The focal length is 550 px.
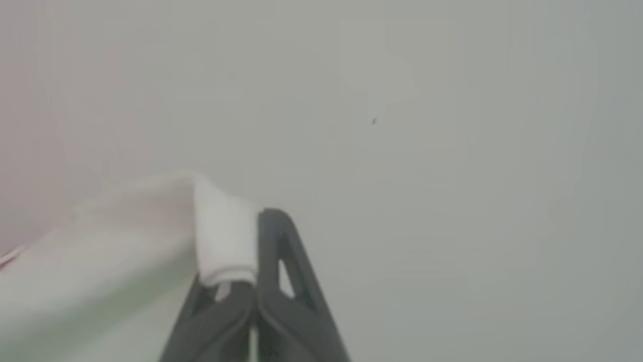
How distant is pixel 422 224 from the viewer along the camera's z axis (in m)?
0.347

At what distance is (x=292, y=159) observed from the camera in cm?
33.0

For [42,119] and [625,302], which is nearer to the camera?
[42,119]

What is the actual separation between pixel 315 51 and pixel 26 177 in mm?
194

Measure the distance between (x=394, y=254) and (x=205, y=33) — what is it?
17.5 cm

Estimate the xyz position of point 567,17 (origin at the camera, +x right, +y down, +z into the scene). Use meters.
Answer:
(0.143, -0.096, 0.334)

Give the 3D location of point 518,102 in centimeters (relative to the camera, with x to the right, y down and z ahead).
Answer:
(11.6, -4.7, 34.1)

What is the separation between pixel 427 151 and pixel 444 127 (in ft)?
0.055

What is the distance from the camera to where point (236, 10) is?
313mm

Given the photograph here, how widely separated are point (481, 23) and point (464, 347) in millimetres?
198

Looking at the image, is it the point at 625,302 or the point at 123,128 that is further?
the point at 625,302

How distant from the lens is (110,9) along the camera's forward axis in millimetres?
306

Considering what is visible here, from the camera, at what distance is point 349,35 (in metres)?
0.322

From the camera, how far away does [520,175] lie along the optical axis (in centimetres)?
34.8

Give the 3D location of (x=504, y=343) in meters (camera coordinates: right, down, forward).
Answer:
(0.112, 0.100, 0.369)

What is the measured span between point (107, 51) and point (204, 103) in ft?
0.216

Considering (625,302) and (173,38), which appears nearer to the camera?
(173,38)

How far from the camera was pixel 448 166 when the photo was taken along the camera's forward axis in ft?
1.124

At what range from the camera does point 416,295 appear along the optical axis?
35.5 cm

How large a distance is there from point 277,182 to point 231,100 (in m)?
0.056

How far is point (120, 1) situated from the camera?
0.306m
